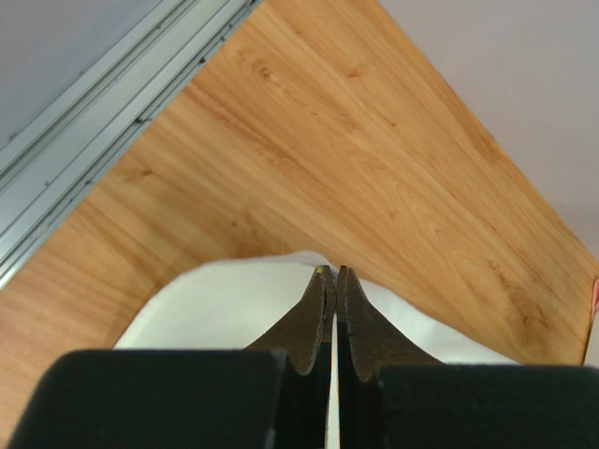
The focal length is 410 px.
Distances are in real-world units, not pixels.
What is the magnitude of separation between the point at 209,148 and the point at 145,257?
0.09m

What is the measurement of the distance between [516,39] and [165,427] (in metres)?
0.42

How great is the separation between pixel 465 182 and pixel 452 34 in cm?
14.9

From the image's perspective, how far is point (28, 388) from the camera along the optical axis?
0.791ft

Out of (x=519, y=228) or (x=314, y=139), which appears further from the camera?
(x=519, y=228)

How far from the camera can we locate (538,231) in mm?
469

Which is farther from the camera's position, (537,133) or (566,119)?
(537,133)

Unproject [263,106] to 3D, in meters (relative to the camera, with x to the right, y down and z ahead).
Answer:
(-0.028, -0.095, 0.329)

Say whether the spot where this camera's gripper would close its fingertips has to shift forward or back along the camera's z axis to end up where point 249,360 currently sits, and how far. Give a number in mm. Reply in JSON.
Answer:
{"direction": "back", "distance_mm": 115}

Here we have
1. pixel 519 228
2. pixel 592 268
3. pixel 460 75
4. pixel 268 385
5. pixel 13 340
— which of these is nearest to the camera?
pixel 268 385

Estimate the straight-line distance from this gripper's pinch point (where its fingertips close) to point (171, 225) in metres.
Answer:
0.17

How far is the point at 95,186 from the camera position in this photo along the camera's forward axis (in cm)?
28.2

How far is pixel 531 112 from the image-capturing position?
39.5cm

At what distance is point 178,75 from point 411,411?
323 millimetres

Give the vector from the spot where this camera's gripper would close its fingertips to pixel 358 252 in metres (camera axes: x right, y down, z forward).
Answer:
(0.039, 0.004, 0.201)

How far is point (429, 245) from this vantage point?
0.39 metres

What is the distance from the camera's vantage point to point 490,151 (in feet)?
1.46

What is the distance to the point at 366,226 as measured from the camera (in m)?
0.36

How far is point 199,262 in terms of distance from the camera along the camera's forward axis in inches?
11.46

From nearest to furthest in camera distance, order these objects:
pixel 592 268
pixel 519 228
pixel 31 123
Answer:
pixel 31 123
pixel 519 228
pixel 592 268

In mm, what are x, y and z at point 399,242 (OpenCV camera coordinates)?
(94, 17, 371)

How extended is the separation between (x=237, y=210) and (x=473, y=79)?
0.28 meters

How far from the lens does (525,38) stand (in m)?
0.34

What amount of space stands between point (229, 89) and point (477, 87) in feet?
0.85

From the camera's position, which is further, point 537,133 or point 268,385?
point 537,133

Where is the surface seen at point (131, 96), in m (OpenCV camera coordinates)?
(-0.118, -0.091, 0.299)

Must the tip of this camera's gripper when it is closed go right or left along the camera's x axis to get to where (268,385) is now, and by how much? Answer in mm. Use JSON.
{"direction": "left", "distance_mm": 16}
